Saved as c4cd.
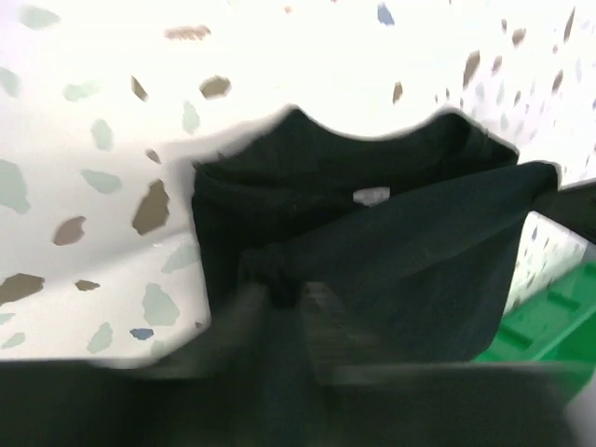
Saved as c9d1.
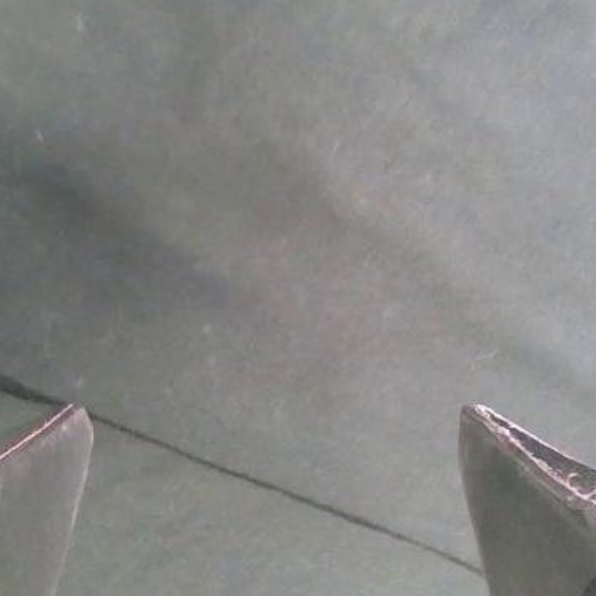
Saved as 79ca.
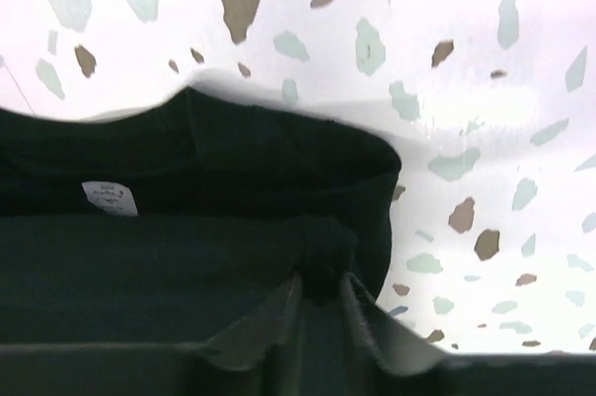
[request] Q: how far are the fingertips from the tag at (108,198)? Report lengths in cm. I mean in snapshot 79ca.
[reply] ~12.9 cm
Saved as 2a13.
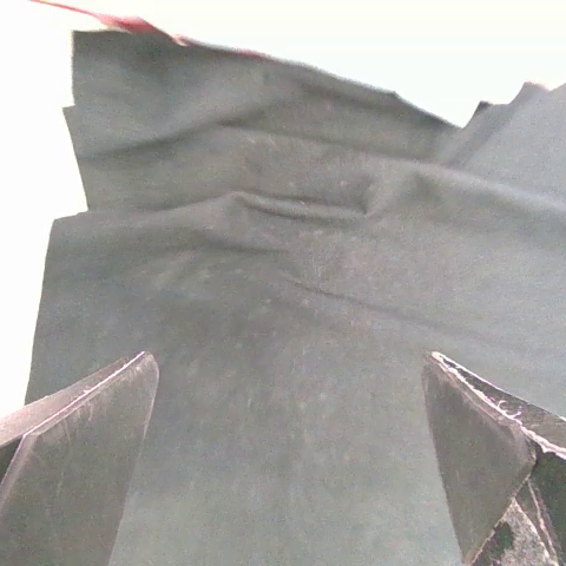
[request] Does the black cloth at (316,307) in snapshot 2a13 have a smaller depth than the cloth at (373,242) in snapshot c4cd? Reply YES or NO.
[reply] NO
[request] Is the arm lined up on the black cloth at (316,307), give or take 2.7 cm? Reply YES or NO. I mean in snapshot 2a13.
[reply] NO
